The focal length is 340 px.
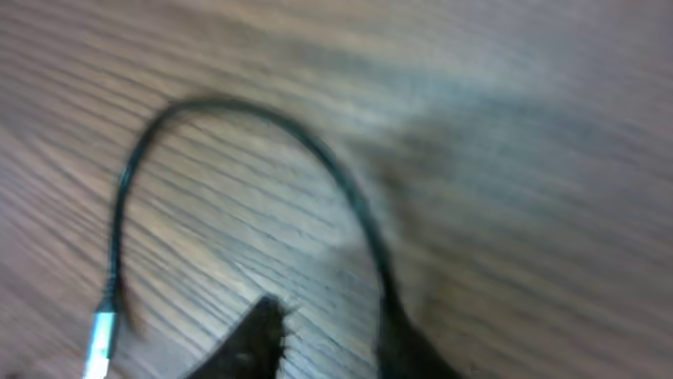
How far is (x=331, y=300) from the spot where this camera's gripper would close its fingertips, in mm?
53

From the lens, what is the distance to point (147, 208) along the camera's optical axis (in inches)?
6.42

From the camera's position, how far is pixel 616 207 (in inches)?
4.83

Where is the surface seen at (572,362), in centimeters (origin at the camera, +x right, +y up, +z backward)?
(9.1, -6.6, -12.8)

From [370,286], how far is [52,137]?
0.577ft

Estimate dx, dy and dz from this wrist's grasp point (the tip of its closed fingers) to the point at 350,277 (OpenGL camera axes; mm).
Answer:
(7, -3, -49)

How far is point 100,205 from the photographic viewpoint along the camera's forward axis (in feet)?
0.554

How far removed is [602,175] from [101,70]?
0.728ft

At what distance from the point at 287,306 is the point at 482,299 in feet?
0.266

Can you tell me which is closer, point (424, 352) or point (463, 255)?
point (424, 352)

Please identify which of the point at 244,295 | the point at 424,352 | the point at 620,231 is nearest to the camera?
the point at 424,352

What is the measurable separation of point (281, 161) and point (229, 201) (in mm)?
31

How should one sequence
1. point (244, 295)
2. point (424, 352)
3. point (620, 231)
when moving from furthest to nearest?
point (244, 295), point (620, 231), point (424, 352)

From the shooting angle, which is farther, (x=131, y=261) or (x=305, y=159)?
(x=131, y=261)

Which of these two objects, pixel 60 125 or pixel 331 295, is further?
pixel 60 125

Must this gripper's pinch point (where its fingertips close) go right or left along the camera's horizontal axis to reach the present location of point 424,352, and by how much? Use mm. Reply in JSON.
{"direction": "right", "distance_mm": 17}

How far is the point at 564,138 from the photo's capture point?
12.5 cm

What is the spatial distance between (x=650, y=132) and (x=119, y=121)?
0.221 m

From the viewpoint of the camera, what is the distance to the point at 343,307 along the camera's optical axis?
14.5 cm

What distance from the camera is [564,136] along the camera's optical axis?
125 millimetres

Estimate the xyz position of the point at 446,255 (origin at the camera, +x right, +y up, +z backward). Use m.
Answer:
(0.045, -0.027, -0.136)

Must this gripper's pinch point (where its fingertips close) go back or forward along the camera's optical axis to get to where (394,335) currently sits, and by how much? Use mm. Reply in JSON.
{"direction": "back", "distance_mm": 20}

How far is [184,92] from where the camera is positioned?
0.513 feet

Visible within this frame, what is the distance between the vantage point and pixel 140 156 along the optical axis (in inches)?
6.41

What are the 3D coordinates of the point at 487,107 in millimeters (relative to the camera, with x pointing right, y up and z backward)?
(59, 31, -130)

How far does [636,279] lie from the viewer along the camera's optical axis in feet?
0.402

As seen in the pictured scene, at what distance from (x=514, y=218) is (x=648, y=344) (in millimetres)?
64
